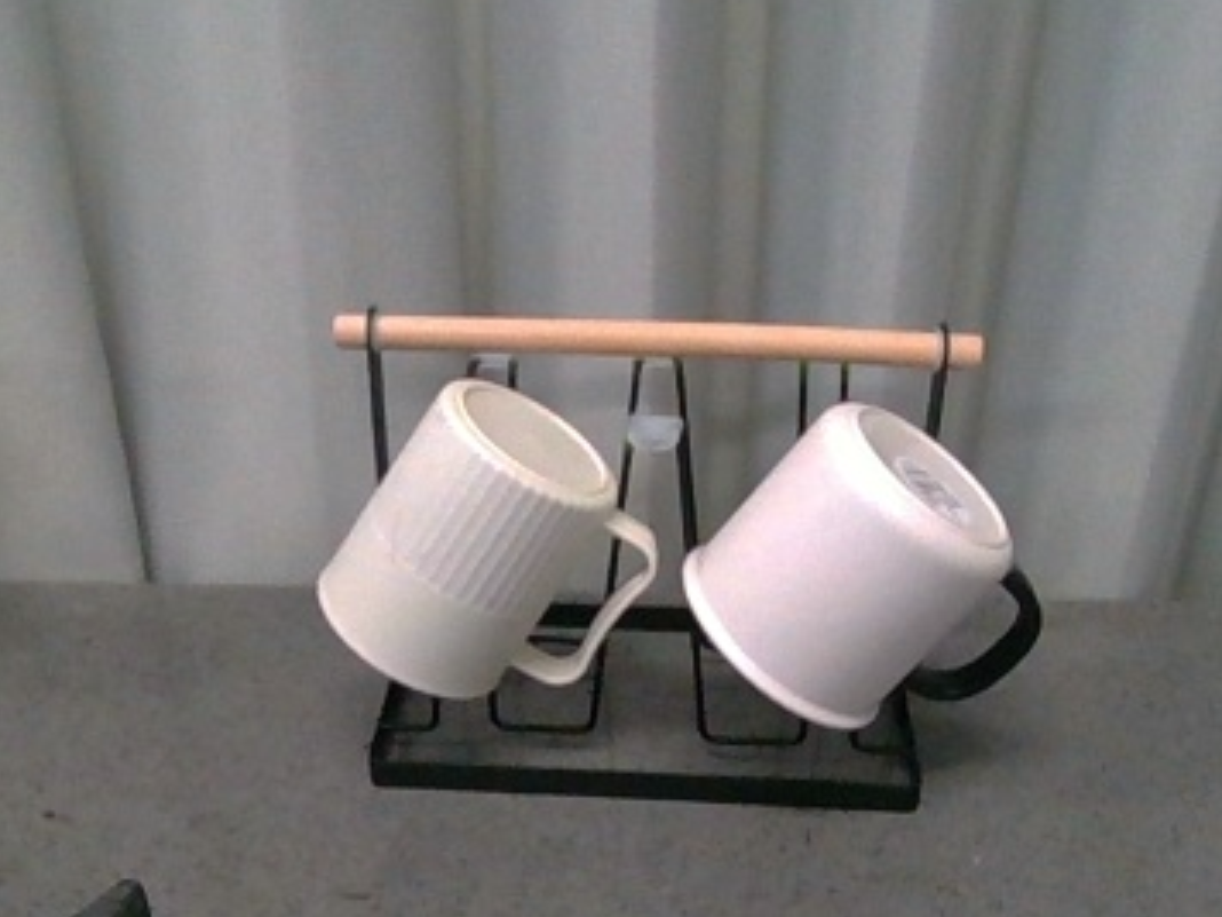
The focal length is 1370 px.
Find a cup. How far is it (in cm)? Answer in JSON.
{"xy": [444, 578], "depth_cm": 49.2}
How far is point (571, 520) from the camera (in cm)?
48.8
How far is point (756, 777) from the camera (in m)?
0.551
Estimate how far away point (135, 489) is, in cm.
70.8
